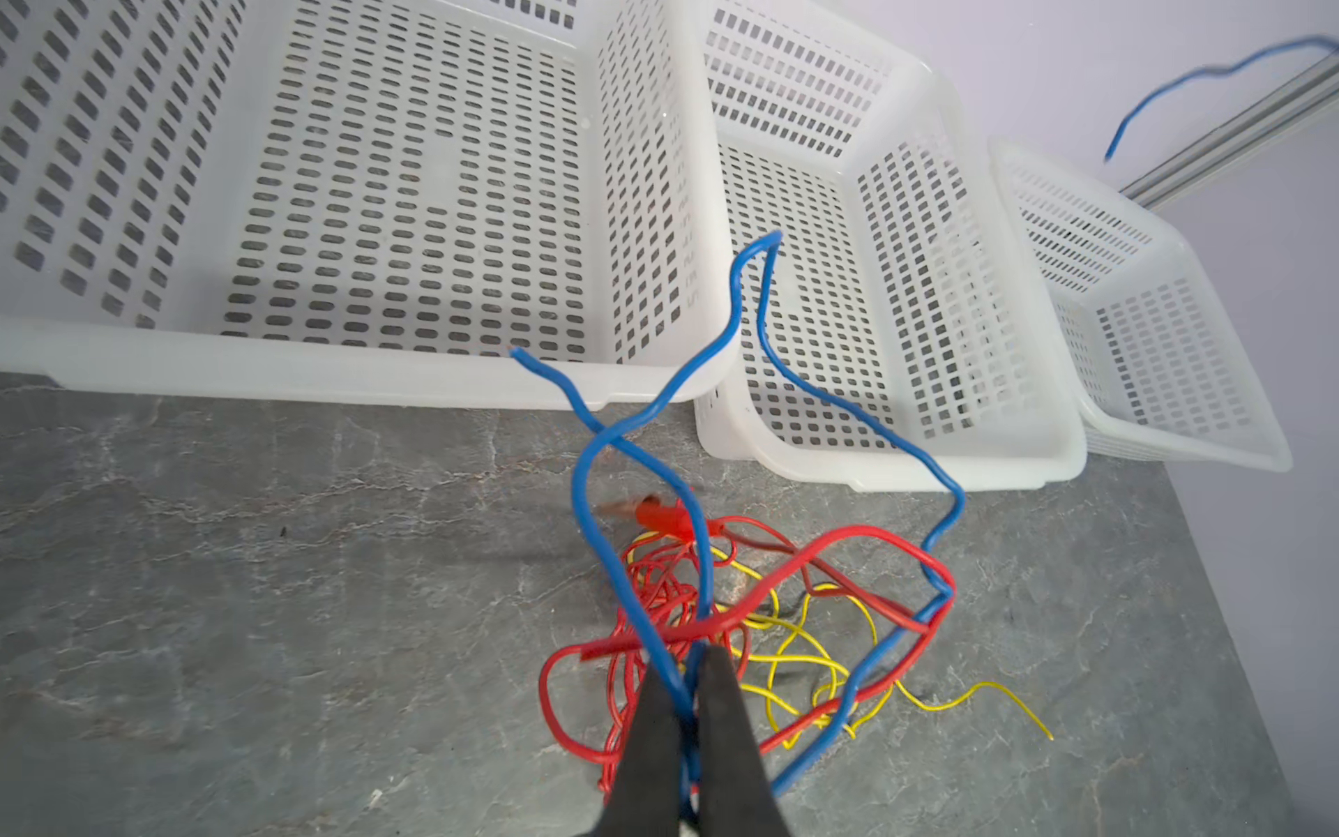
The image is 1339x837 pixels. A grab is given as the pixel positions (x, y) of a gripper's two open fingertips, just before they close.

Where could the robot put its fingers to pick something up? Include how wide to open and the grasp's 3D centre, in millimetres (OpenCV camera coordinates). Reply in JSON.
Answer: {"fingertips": [[545, 768], [584, 700]], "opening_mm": 29, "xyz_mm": [-53, 142, 222]}

